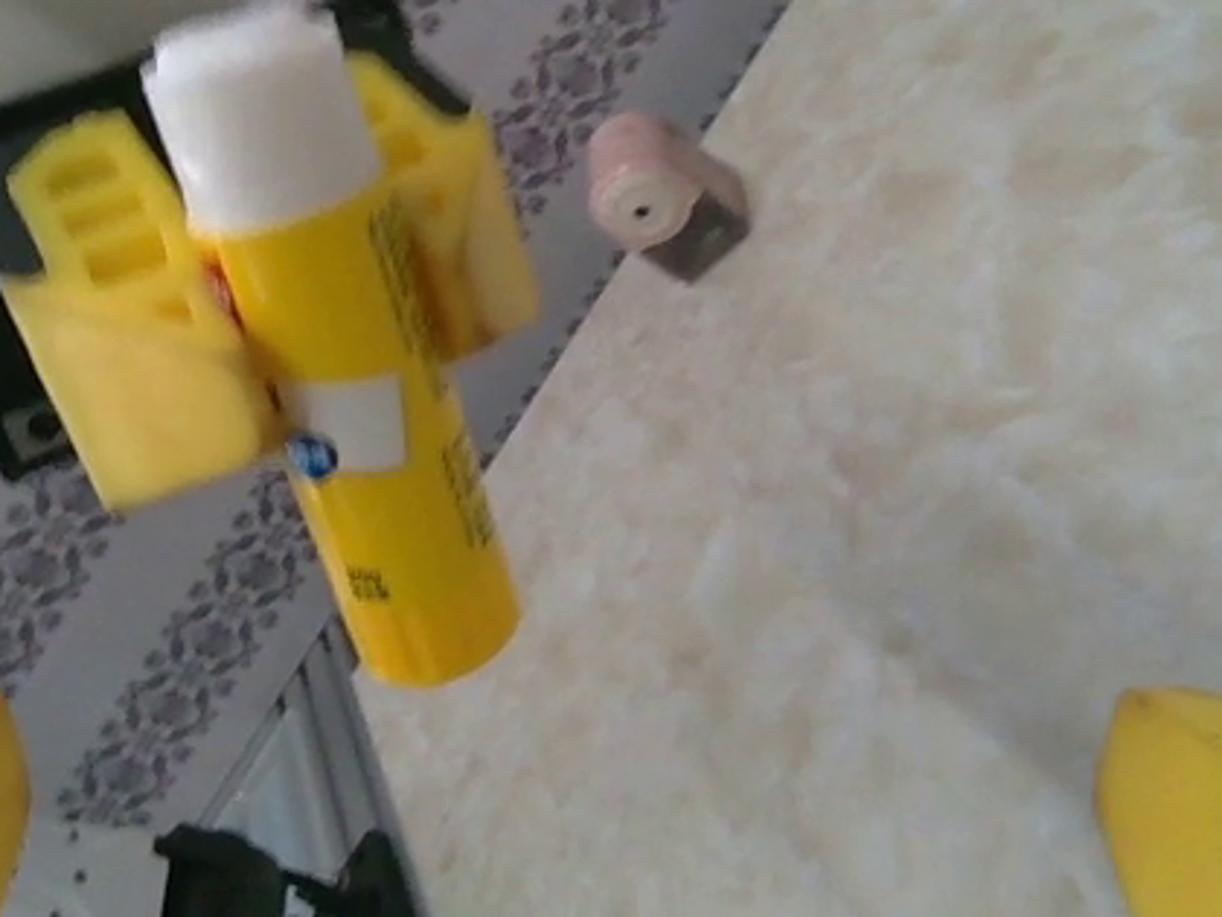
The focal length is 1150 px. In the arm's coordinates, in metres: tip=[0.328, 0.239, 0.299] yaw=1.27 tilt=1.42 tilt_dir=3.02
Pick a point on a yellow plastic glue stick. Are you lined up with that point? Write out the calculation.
Yellow plastic glue stick: at (295, 208)
Going straight down, the gripper lands: below the picture
Offset right in the picture ≈ -0.010 m
Offset up in the picture ≈ 0.060 m
Picture right, in the arm's axes = (cos(yaw), sin(yaw)) = (cos(1.27), sin(1.27)) = (0.296, 0.955)
Picture up, in the arm's axes = (-sin(yaw), cos(yaw)) = (-0.955, 0.296)
Move = offset right · picture right + offset up · picture up = -0.010 · (0.296, 0.955) + 0.060 · (-0.955, 0.296) = (-0.060, 0.008) m
New position = tip + move = (0.328, 0.239) + (-0.060, 0.008) = (0.268, 0.247) m
Length of the move = √((-0.060)² + 0.008²) = 0.061 m
Lined up (within 0.02 m)? 0.061 ≥ 0.02, so no
